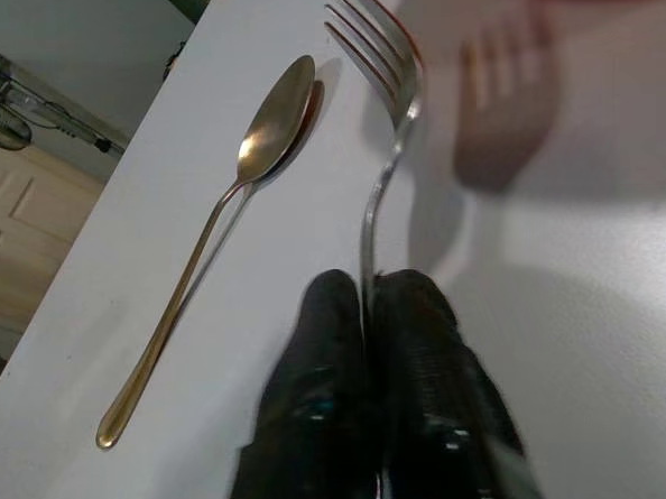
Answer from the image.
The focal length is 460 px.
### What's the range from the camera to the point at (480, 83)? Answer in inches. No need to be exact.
5 inches

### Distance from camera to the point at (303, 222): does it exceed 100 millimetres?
yes

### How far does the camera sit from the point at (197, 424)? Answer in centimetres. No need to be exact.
15 centimetres

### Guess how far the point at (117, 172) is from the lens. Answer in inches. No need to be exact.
15 inches

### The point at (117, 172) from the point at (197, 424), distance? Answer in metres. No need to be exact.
0.29 metres

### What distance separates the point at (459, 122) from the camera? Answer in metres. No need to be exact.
0.13 metres

